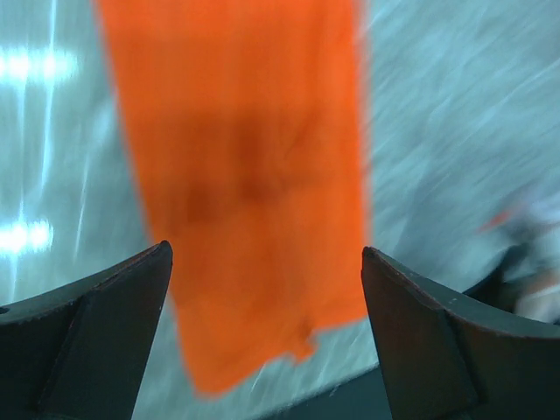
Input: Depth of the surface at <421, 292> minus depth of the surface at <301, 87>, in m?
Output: -0.150
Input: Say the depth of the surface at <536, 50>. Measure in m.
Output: 0.344
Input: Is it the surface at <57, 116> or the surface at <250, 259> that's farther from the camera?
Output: surface at <250, 259>
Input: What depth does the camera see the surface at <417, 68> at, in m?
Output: 0.284
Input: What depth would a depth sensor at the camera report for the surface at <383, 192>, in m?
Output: 0.303
